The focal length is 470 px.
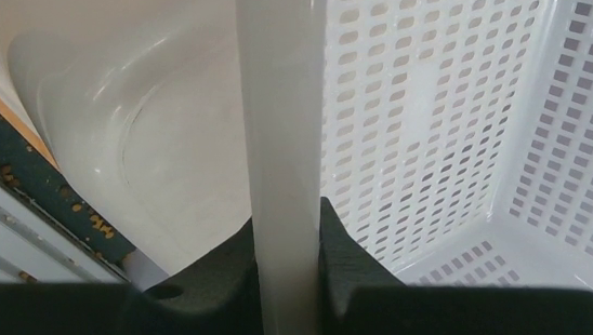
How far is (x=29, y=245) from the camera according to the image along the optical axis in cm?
38.1

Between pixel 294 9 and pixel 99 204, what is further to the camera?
pixel 99 204

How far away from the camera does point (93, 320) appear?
3.5 cm

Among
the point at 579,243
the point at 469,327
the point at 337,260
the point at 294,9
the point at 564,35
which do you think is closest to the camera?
the point at 469,327

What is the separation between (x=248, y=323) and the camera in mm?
82

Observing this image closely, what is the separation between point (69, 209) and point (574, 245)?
0.38 metres

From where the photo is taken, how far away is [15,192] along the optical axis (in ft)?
1.16

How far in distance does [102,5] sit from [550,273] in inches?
12.23

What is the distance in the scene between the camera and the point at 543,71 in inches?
10.94

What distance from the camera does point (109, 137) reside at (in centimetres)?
18.2

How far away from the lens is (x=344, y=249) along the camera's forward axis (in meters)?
0.10

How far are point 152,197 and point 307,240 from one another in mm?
136

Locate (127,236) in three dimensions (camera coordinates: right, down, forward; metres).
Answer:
(-0.083, 0.033, 0.233)

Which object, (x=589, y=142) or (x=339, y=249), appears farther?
(x=589, y=142)

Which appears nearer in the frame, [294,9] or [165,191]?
[294,9]

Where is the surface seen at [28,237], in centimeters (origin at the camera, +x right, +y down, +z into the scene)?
(-21.0, 5.4, 37.5)

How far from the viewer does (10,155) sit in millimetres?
337

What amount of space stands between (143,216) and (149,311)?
0.18m

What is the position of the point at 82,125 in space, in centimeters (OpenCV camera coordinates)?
(-8.0, -1.6, 17.7)

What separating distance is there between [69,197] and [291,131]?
1.172ft

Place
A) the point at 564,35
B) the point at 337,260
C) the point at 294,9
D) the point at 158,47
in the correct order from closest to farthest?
the point at 294,9
the point at 337,260
the point at 158,47
the point at 564,35

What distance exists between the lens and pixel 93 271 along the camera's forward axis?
44.3cm
